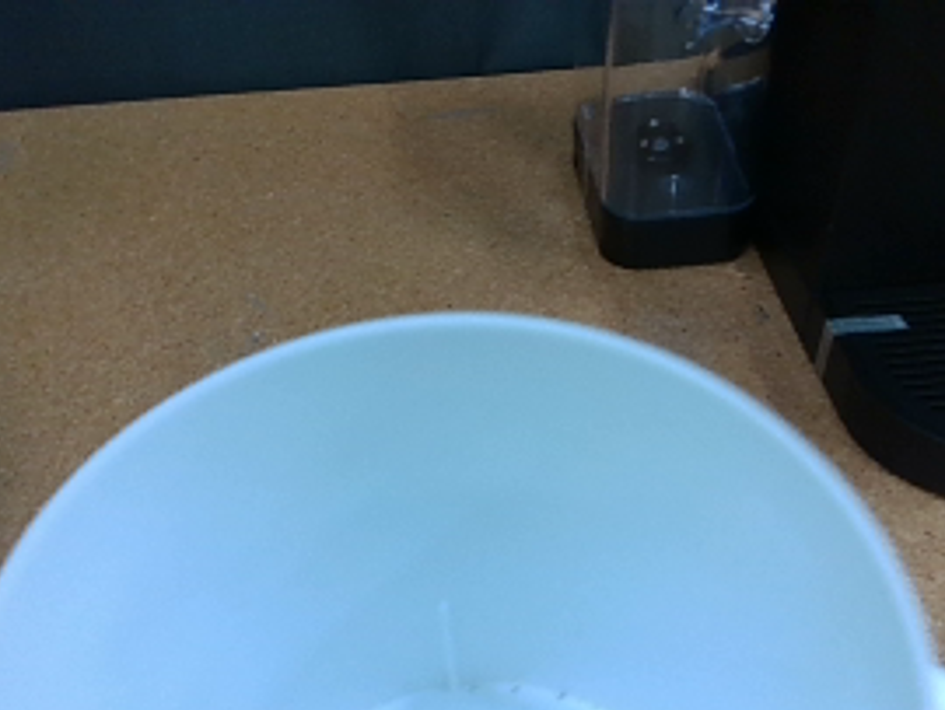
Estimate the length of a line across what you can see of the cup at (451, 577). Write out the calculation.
True size ≈ 7.1 cm
Endpoints: (1, 577), (901, 577)
Size in the image = 901 − 1 = 900 px
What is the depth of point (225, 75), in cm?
66.8
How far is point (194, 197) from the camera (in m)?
0.583
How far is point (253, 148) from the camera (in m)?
0.618
